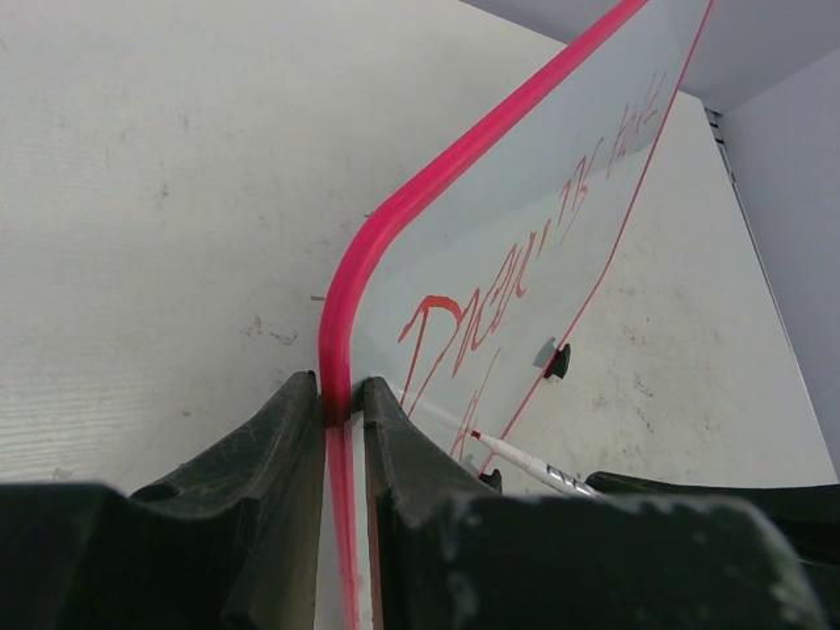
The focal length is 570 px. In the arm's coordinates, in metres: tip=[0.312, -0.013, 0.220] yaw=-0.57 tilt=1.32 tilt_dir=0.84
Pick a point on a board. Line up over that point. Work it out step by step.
Board: pixel (481, 252)
Where the gripper would land: (340, 386)
Gap right in the image ≈ 0.045 m
Gap up in the image ≈ 0.049 m
Image right, in the arm's axes = (cos(yaw), sin(yaw)) = (cos(-0.57), sin(-0.57)) = (0.842, -0.540)
Image up, in the arm's axes = (-sin(yaw), cos(yaw)) = (0.540, 0.842)
Move = gap right · image right + gap up · image up = 0.045 · (0.842, -0.540) + 0.049 · (0.540, 0.842) = (0.064, 0.017) m
Goal = tip + move = (0.312, -0.013) + (0.064, 0.017) = (0.376, 0.004) m
Distance to move = √(0.064² + 0.017²) = 0.066 m
Lined up to begin with (within 0.02 m)? 0.066 ≥ 0.02, so no
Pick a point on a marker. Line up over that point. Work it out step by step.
Marker: pixel (554, 478)
Where the gripper would land: (340, 386)
Gap right in the image ≈ 0.177 m
Gap up in the image ≈ -0.003 m
Image right, in the arm's axes = (cos(yaw), sin(yaw)) = (cos(-0.57), sin(-0.57)) = (0.842, -0.540)
Image up, in the arm's axes = (-sin(yaw), cos(yaw)) = (0.540, 0.842)
Move = gap right · image right + gap up · image up = 0.177 · (0.842, -0.540) + (-0.003) · (0.540, 0.842) = (0.147, -0.098) m
Goal = tip + move = (0.312, -0.013) + (0.147, -0.098) = (0.459, -0.111) m
Distance to move = √(0.147² + (-0.098)²) = 0.177 m
Lined up to begin with (within 0.02 m)? 0.177 ≥ 0.02, so no
